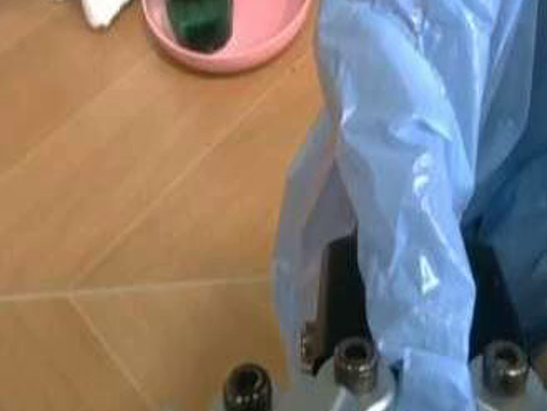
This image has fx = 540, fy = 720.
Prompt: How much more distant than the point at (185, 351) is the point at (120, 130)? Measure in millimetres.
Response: Approximately 128 mm.

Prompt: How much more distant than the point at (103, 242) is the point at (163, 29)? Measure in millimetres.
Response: Approximately 105 mm.

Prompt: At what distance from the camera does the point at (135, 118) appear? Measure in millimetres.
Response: Approximately 630 mm.

